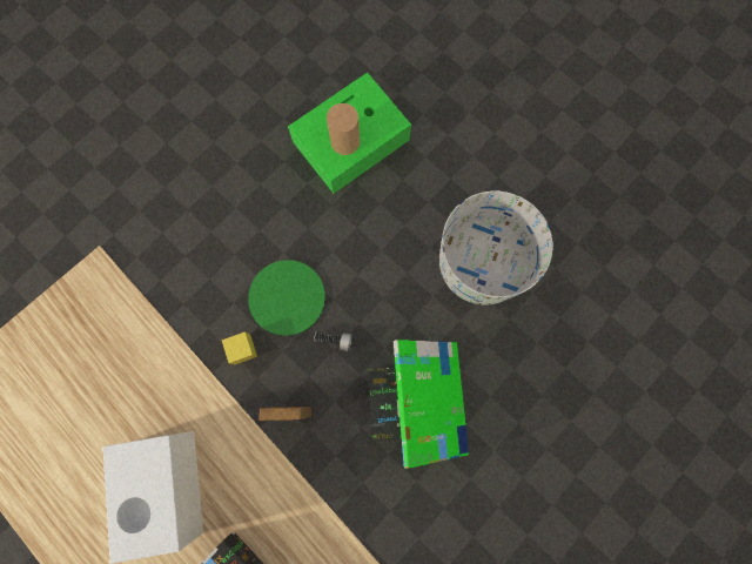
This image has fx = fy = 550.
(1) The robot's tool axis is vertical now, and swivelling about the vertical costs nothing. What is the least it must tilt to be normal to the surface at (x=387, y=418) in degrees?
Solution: around 0 degrees
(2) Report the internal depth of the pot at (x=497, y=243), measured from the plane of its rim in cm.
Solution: around 7 centimeters
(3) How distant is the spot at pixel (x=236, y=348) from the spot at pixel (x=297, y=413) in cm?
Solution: around 12 centimeters
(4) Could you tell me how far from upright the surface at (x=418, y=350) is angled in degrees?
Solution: around 43 degrees
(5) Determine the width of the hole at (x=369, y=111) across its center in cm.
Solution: around 1 centimeter
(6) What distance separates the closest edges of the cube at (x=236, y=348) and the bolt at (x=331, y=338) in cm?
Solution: around 6 centimeters
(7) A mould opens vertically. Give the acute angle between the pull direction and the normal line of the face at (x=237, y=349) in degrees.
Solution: around 0 degrees
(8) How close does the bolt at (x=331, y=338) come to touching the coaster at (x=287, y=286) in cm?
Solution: around 1 centimeter
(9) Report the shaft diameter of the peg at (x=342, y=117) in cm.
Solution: around 3 centimeters
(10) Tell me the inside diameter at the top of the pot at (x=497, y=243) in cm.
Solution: around 11 centimeters
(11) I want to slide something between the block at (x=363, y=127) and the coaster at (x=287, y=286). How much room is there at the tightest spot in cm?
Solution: around 9 centimeters
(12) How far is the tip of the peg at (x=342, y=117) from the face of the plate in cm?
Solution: around 5 centimeters
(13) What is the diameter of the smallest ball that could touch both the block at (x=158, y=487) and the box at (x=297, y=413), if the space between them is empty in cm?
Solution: around 9 centimeters
